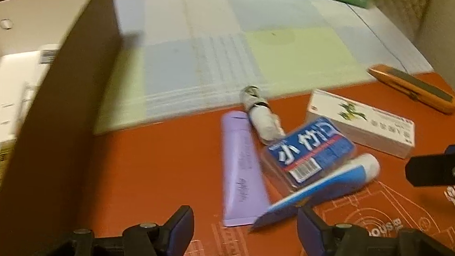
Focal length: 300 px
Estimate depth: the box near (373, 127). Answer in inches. 12.0 in
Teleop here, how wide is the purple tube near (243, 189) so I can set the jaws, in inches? 1.4 in
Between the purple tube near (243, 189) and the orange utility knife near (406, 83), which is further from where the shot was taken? the orange utility knife
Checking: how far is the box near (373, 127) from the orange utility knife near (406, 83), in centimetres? 12.2 cm
